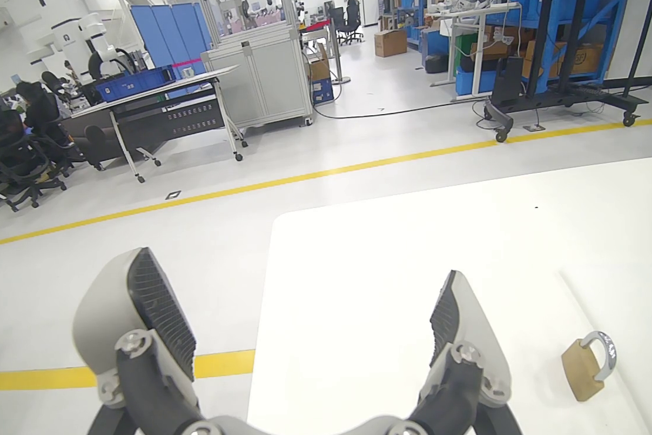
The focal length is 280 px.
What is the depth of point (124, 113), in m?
2.237
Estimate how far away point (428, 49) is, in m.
3.314
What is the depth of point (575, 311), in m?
0.287
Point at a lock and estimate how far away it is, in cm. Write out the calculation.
Pixel: (584, 373)
Opposite edges: (578, 339), (603, 387)
Size in pixels = √((603 - 578)² + (387 - 339)²) = 54 px
True size ≈ 4.3 cm
Depth = focal length · true size / size in pixels = 280 · 4.3 / 54 = 22.3 cm
